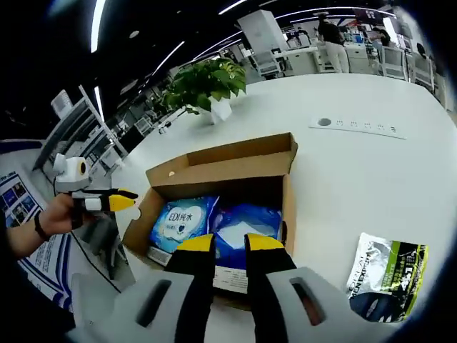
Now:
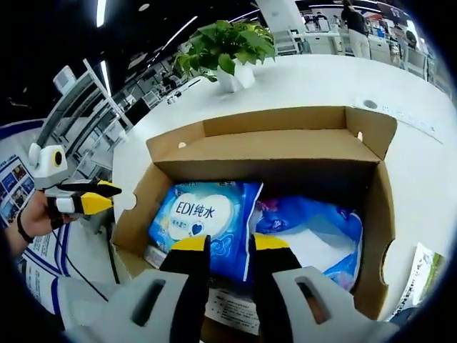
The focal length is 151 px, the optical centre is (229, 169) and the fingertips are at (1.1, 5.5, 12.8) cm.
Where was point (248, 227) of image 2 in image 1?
[211, 223]
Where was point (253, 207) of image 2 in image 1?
[211, 211]
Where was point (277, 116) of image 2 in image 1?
[239, 147]
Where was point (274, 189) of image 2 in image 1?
[230, 200]
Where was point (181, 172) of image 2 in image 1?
[171, 193]
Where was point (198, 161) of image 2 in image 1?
[183, 184]
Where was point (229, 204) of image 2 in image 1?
[201, 211]
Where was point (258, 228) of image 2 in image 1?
[219, 225]
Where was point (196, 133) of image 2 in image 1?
[181, 164]
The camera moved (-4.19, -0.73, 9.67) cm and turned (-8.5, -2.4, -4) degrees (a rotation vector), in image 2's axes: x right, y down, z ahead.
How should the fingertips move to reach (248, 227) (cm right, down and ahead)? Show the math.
Same point in image 1: (211, 223)
Lens distortion: too large to triangulate
Estimated depth ≈ 13.6 cm
Right of the camera ≈ 1.9 cm
Down from the camera ≈ 5.6 cm
Offset = (right, down, depth) − fingertips = (1.9, 5.6, 13.6) − (1.1, 5.5, 12.8) = (0.8, 0.1, 0.8) cm
Between the fingers? maybe
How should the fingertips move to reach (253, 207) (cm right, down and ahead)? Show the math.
Same point in image 1: (211, 211)
Lens distortion: small
Corrected for the turn = (211, 211) rotated by (8.5, 2.4, 4) degrees = (216, 186)
Parallax in x = 216 − 253 = -37 px
Pixels from centre = 216 − 229 = -13 px
Depth = (focal length × move right − pixels from centre × move ahead) / parallax = (151 × (-4.19) − (-13) × 9.67) / (-37) = (-632.69 − (-125.71)) / (-37) = -506.98 / (-37) = 13.7 cm
Right of the camera ≈ 2.2 cm
Down from the camera ≈ 3.6 cm
Offset = (right, down, depth) − fingertips = (2.2, 3.6, 13.7) − (1.1, 5.5, 12.8) = (1.1, -1.9, 0.9) cm
Between the fingers? no
